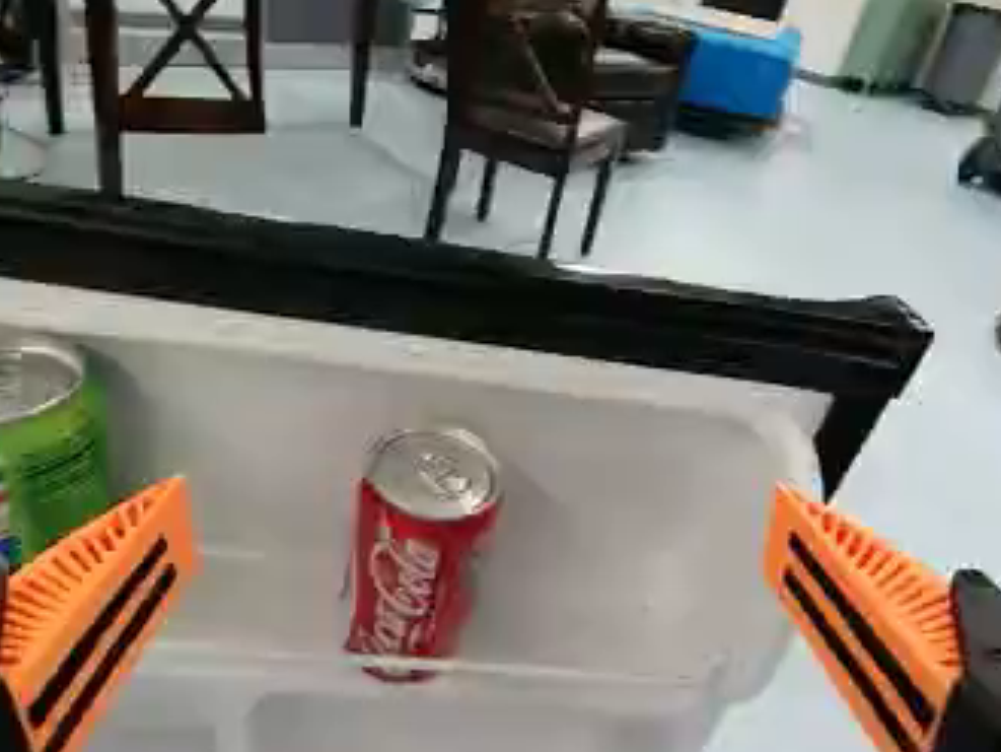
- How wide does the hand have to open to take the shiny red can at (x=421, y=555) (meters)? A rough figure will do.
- Around 0.05 m
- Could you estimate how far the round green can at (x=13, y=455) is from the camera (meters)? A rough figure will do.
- Around 0.24 m
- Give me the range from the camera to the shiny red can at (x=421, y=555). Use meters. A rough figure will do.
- Around 0.27 m
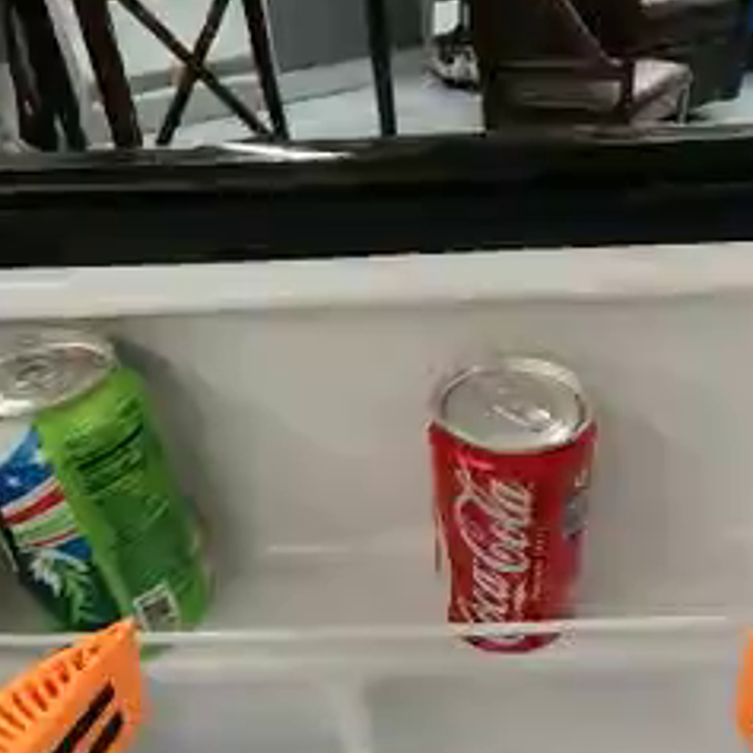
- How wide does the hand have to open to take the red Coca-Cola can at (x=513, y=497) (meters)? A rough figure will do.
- Around 0.05 m
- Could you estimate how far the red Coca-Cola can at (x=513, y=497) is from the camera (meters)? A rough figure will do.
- Around 0.24 m
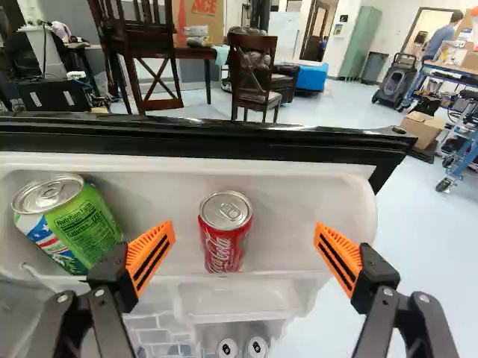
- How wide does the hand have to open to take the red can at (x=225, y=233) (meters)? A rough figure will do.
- Around 0.05 m
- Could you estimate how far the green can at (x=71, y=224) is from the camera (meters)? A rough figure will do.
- Around 0.15 m
